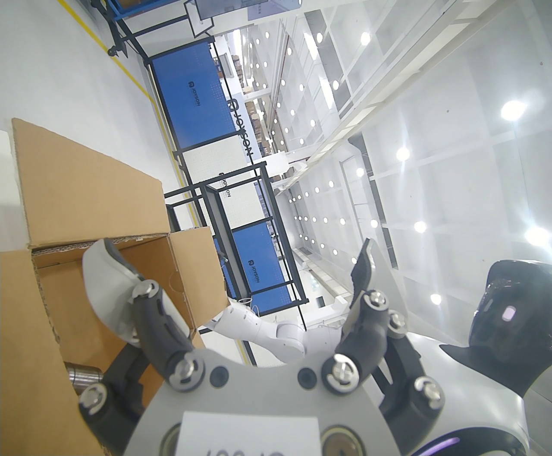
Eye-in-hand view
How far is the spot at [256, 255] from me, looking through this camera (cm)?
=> 328.3 cm
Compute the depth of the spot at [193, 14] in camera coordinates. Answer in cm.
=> 207.7 cm
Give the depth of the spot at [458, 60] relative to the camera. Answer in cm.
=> 353.2 cm
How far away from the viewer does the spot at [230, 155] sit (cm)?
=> 318.4 cm
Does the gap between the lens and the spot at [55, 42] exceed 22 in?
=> yes
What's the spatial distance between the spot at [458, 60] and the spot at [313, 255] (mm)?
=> 5995 mm
